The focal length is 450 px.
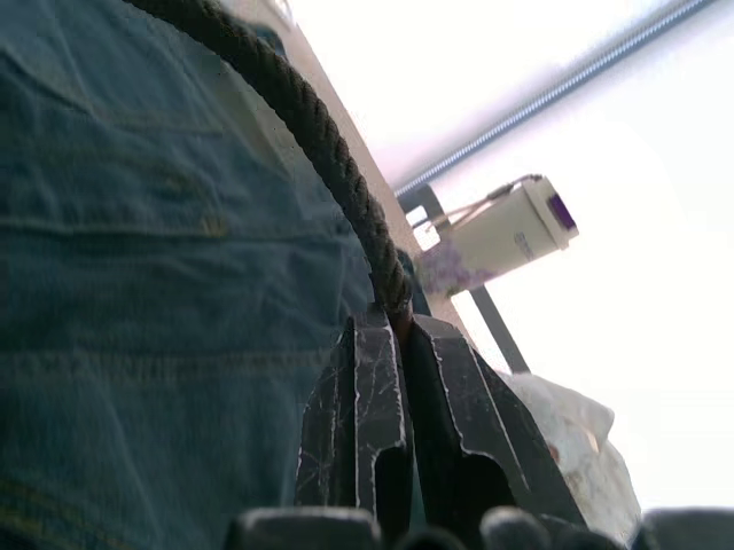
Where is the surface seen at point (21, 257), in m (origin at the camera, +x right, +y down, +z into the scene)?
(-0.124, -0.006, 0.158)

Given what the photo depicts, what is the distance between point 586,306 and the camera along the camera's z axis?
720mm

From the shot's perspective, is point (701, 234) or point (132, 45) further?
point (701, 234)

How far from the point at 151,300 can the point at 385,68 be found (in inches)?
28.77

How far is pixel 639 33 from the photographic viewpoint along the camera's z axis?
2.283 feet

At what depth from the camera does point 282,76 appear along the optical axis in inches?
3.42

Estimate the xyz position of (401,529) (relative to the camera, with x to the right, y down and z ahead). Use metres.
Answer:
(0.005, 0.035, 0.061)

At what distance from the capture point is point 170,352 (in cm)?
19.6

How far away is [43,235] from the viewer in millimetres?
168

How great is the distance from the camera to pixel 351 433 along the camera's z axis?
0.061 meters

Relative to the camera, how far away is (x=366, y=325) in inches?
3.31

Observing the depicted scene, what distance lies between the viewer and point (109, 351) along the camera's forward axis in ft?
0.564

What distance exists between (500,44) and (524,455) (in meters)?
0.836

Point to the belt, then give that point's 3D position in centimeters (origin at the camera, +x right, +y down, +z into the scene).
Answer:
(344, 172), at (-0.5, -2.1, 9.2)

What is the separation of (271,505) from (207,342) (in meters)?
0.080

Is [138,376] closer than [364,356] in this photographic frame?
No

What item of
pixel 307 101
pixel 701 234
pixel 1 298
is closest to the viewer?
pixel 307 101

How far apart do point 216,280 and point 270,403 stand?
0.230 ft
